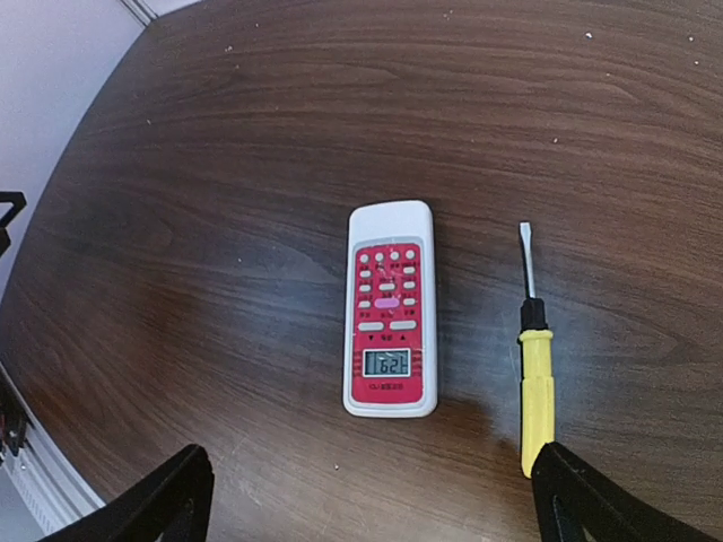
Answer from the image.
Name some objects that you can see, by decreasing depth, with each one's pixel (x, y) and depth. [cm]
- white red remote control: [390, 369], 21.0 cm
- yellow black screwdriver: [534, 338], 19.1 cm

